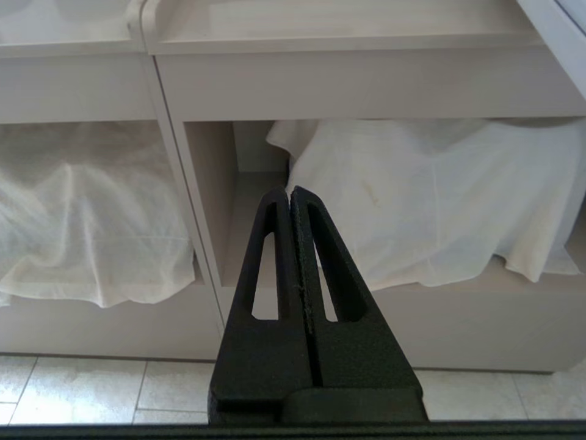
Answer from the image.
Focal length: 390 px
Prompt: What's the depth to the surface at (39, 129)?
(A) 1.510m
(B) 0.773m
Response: B

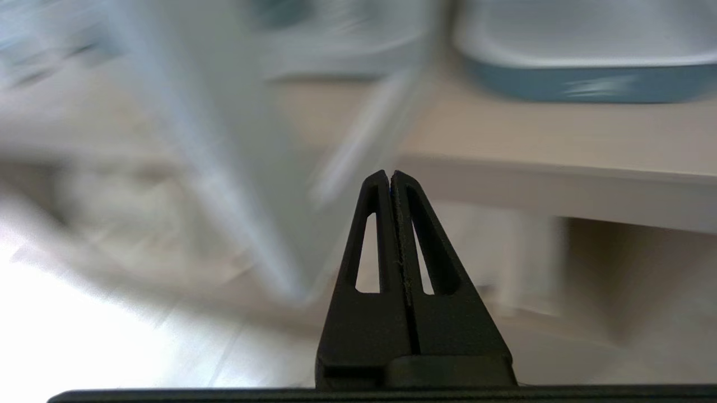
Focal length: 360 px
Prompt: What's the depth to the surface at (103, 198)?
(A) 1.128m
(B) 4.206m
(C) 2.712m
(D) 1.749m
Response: A

